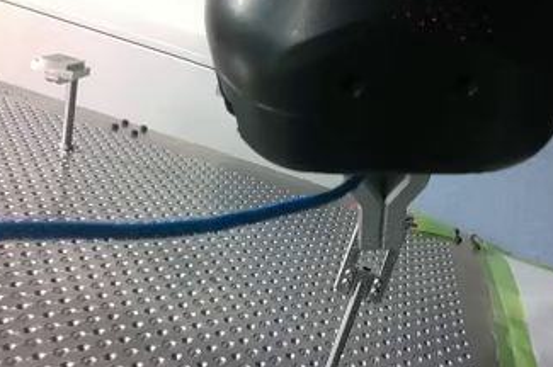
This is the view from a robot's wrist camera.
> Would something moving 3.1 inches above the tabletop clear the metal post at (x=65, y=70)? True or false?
false
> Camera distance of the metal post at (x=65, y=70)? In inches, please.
about 22.3 inches
